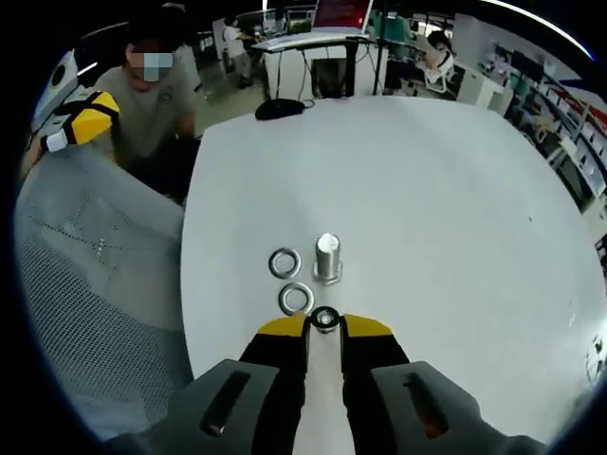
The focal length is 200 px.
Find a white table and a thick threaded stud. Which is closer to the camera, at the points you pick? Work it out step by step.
White table: at (427, 190), depth ≈ 26.2 cm
Thick threaded stud: at (328, 256), depth ≈ 14.9 cm
Depths: 14.9 < 26.2
Answer: thick threaded stud
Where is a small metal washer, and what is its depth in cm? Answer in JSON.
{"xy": [325, 318], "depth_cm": 12.5}
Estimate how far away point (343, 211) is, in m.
0.245
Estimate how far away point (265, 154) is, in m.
0.316
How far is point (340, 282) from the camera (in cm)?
19.8
